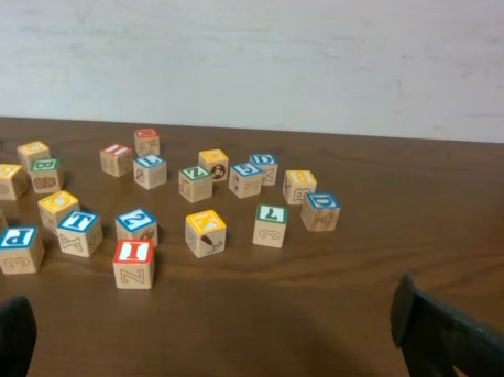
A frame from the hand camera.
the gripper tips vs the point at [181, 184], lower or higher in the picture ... lower
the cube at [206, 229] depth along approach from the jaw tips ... 21.5 centimetres
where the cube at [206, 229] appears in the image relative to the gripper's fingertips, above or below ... above
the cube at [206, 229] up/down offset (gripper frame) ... 9.3 centimetres down
